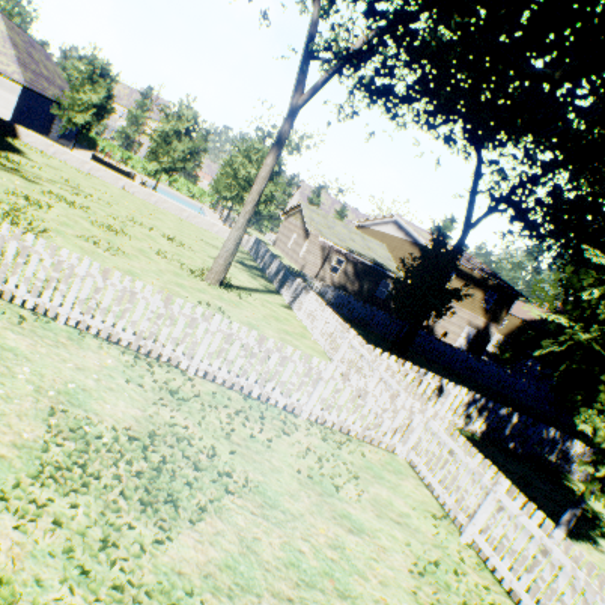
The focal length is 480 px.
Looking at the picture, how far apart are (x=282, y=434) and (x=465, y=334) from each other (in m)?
42.0

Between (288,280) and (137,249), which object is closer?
(137,249)

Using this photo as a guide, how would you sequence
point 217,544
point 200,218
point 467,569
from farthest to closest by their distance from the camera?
point 200,218, point 467,569, point 217,544

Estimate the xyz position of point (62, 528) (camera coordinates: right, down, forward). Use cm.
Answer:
(-223, 209, 424)

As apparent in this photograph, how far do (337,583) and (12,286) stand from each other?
679cm

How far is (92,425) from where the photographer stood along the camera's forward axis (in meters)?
5.93

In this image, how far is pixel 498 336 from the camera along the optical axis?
73.6 metres

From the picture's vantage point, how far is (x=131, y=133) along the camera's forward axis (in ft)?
254

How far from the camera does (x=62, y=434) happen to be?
5.47 metres

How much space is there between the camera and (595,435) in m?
9.27

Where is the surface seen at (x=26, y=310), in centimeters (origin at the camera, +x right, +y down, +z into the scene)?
(-485, 14, 800)

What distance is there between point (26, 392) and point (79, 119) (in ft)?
108

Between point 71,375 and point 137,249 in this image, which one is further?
point 137,249

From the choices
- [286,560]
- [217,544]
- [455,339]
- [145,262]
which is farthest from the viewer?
[455,339]

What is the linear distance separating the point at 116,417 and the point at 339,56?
13473 millimetres

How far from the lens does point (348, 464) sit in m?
8.91

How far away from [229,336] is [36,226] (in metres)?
7.94

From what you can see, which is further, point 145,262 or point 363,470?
point 145,262

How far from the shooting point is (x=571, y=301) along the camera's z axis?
10289 mm

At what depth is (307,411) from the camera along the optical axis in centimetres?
980

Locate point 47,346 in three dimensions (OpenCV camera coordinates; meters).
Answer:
(-4.02, 0.70, 7.21)

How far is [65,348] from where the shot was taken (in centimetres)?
747

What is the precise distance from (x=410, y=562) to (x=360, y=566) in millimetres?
1091
